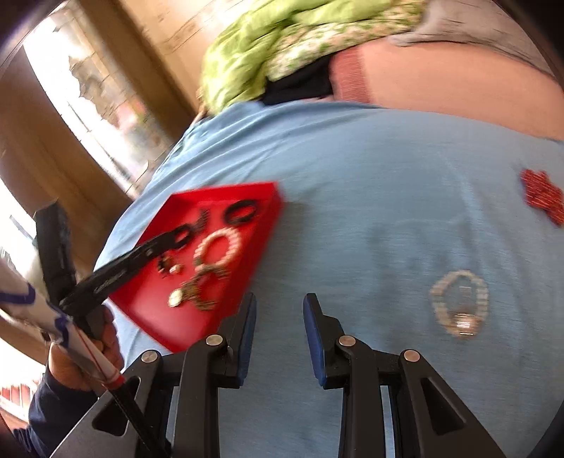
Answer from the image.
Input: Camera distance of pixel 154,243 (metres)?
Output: 0.201
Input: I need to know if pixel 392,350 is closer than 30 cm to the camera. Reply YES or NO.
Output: YES.
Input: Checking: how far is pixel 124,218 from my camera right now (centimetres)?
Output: 49.3
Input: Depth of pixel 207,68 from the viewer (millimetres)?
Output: 574
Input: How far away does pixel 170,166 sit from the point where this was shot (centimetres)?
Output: 57.8
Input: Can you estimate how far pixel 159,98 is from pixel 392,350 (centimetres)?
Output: 129.5
